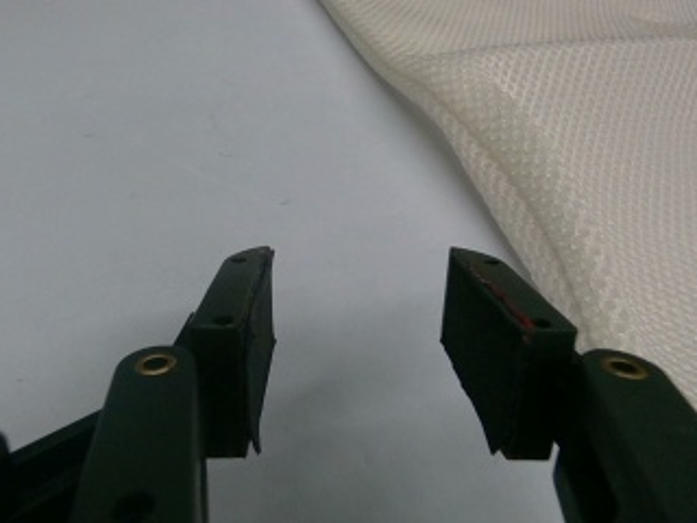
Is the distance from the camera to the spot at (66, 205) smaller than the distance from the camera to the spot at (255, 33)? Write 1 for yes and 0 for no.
1
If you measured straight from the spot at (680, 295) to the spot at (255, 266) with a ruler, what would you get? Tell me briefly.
Close to 14.1 cm.
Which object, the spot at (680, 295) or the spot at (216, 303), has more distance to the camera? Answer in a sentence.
It would be the spot at (680, 295).
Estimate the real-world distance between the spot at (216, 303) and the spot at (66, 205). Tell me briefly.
Straight line: 10.5 cm.
